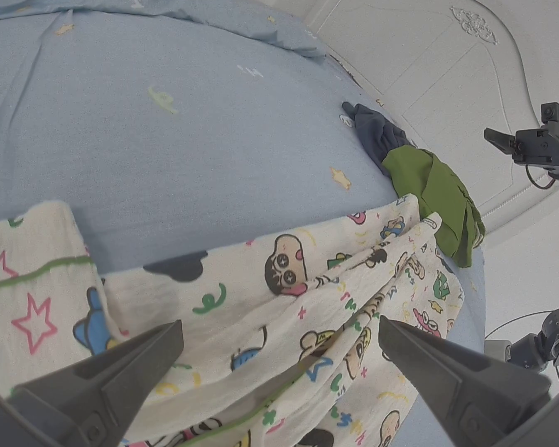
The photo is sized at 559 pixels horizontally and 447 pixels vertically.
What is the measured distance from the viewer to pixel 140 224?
0.393 ft

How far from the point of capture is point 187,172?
157 mm

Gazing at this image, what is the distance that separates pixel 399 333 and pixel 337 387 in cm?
6.4

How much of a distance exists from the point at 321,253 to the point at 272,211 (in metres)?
0.054

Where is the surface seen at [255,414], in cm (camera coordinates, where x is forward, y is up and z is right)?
(8.5, -9.4, -1.2)

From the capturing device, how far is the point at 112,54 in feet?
0.574

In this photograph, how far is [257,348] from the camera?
0.373ft

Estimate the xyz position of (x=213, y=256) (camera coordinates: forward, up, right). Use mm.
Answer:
(125, -20, -40)

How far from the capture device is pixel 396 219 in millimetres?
273

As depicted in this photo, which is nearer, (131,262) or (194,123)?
(131,262)

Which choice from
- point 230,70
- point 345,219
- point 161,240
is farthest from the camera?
point 230,70

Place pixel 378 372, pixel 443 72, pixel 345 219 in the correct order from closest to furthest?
pixel 378 372
pixel 345 219
pixel 443 72

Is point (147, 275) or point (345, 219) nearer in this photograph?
point (147, 275)

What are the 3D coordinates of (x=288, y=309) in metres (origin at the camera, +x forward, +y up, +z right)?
(0.131, -0.054, 0.006)

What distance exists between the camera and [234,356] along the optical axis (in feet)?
0.347

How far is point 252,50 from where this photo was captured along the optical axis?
1.268ft

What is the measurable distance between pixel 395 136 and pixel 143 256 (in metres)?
0.459

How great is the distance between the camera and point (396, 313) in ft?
0.597

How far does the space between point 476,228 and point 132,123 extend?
67.1 cm

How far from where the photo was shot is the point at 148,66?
0.196m

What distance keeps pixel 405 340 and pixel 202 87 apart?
297 mm

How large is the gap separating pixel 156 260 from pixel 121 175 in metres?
0.067

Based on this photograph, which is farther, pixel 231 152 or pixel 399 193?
pixel 399 193
